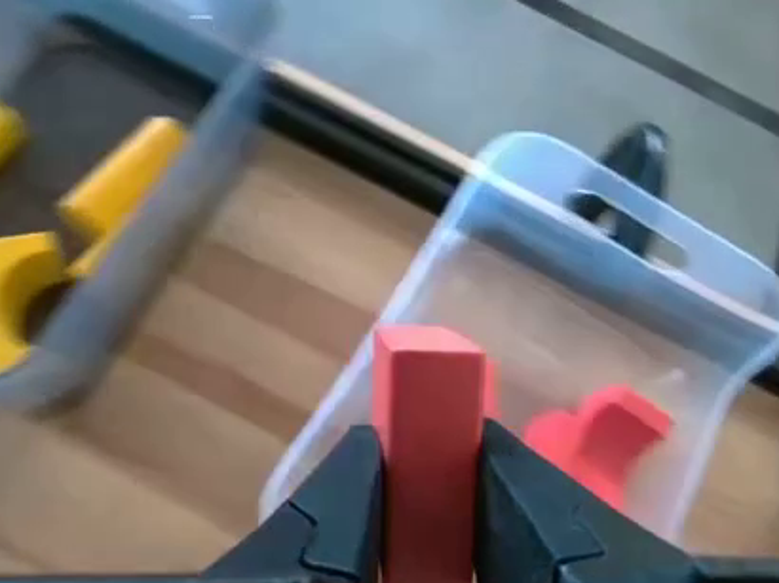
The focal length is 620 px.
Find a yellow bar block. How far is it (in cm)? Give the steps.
Position in the image: (97, 206)
Endpoints: (76, 227), (180, 124)
Apparent size = sqrt((180 - 76)**2 + (227 - 124)**2) = 146 px
Actual size ~ 6.7 cm
Distance = focal length * actual size / apparent size = 620 * 6.7 / 146 = 28.5 cm
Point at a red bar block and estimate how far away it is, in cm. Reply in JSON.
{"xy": [428, 373], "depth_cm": 8.6}
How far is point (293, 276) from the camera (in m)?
0.300
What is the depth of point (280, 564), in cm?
6.0
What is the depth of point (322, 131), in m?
0.310
